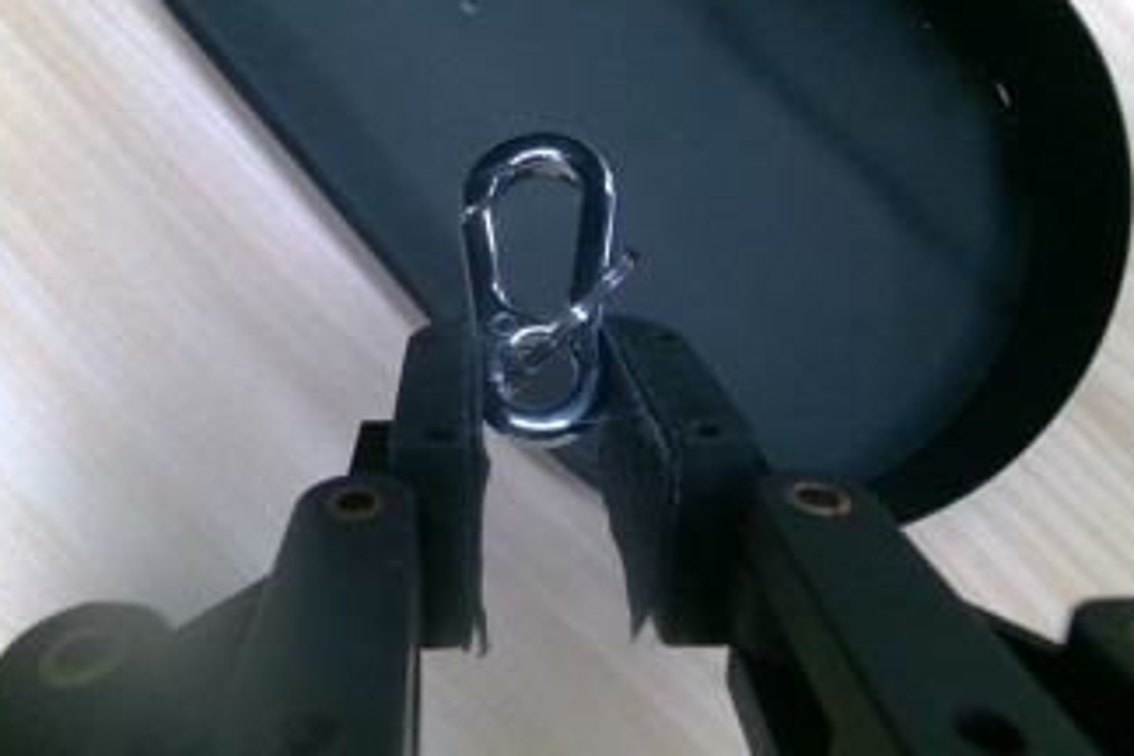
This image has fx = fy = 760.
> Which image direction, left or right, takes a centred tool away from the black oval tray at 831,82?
left
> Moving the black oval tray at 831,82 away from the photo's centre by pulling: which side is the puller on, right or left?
right
